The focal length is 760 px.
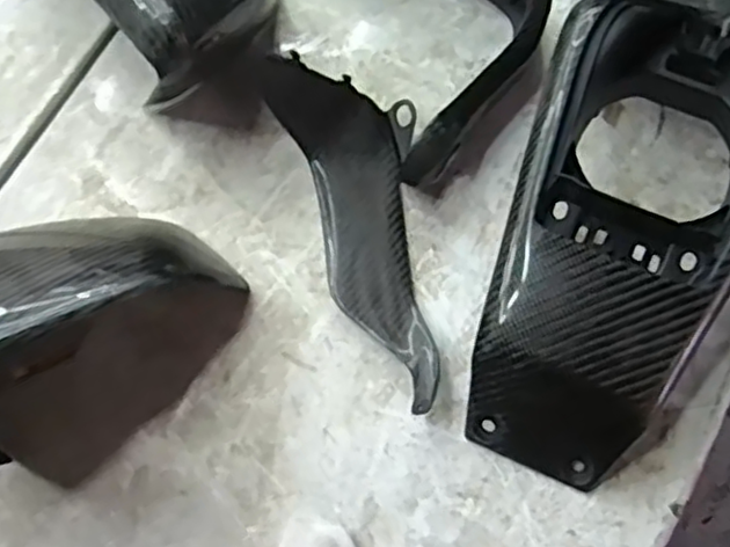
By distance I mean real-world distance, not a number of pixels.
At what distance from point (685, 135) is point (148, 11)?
37.1cm

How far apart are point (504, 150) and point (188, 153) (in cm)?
22.0

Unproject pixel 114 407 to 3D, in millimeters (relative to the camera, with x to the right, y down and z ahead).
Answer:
(-152, 84, 490)

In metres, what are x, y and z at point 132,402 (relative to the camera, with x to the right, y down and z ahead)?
(-0.142, 0.082, 0.493)

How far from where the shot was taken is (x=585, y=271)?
0.426m

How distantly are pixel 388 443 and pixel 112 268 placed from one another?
0.192 meters

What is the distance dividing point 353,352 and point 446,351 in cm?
6.1

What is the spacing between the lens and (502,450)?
47.1cm

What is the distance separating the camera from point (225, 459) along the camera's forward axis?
482mm

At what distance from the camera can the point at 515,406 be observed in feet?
1.484

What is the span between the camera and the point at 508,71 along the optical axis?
52.0 centimetres

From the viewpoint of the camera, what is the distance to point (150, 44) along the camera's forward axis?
0.437m

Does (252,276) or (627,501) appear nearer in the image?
(627,501)

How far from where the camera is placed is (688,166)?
1.752 ft

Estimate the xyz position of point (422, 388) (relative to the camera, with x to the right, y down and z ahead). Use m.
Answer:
(0.037, 0.071, 0.459)

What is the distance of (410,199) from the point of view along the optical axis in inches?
20.90

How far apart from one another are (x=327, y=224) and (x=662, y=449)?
0.868 feet

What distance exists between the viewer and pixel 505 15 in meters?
0.586

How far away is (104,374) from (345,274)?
0.530 feet
